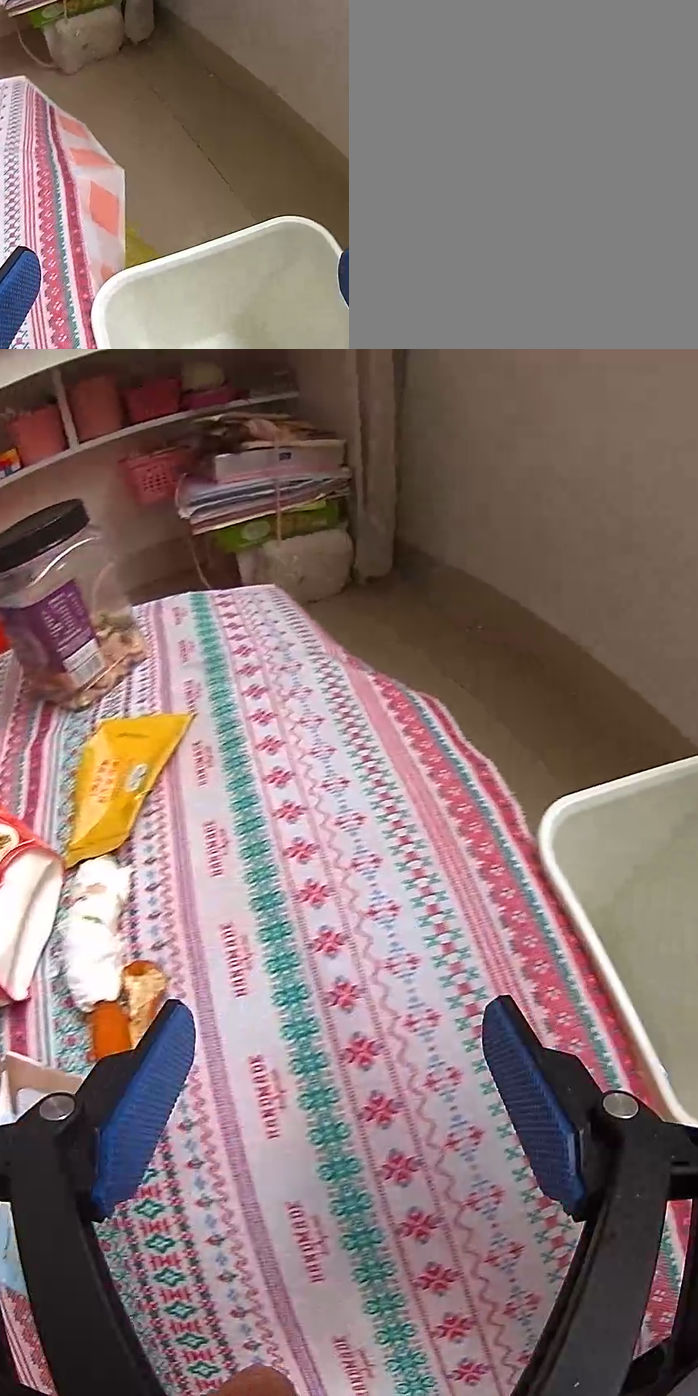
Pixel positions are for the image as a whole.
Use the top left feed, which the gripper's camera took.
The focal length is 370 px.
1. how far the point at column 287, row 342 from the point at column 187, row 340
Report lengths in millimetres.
~127 millimetres
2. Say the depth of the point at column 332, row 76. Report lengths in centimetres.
~56.0 centimetres
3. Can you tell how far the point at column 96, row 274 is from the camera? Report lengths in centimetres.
~32.6 centimetres
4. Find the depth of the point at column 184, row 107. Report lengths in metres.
~0.855 metres
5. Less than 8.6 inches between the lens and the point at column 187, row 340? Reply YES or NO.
NO
